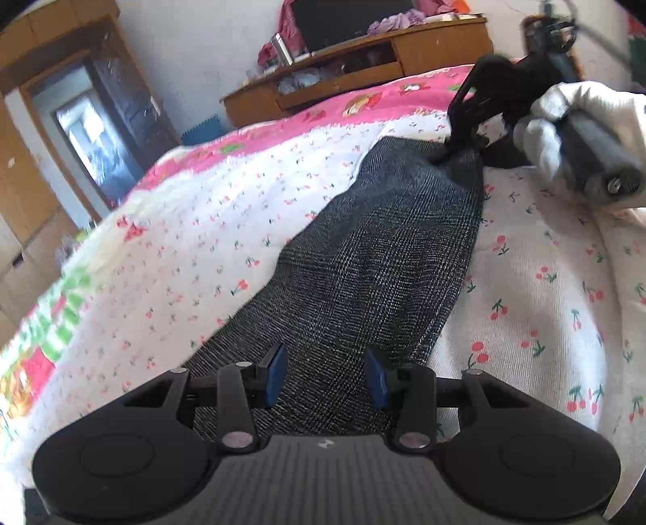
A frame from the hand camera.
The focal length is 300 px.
What is the distance between the camera and the white cherry-print cover located at x=194, y=226?
Estimated at 405 millimetres.

What is the distance between the camera and the wooden TV stand located at x=363, y=61?
Estimated at 1030 millimetres.

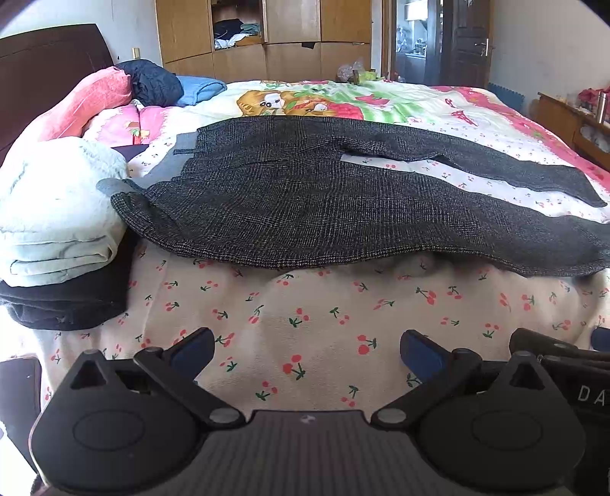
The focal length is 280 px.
What is the distance between the camera and the wardrobe located at x=266, y=38?
Estimated at 1609 millimetres.

What is the distance between the camera and the surface at x=256, y=191?
Estimated at 308 millimetres.

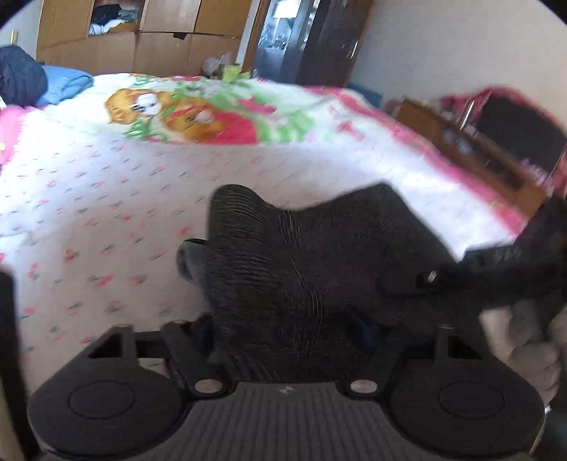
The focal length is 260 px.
What is the distance between the camera and the low wooden cabinet located at x=478, y=149?
Estimated at 1151 millimetres.

What is the distance between the camera and the surface at x=443, y=233?
Estimated at 408 millimetres.

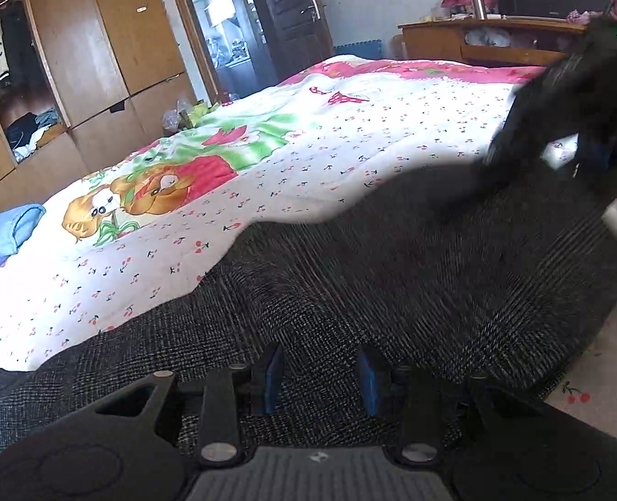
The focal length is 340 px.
What is the distance between the camera and the wooden desk located at x=499, y=41?
Estimated at 1104 millimetres.

What is the distance between the camera and the wooden wardrobe located at x=64, y=59?
Estimated at 1341 millimetres.

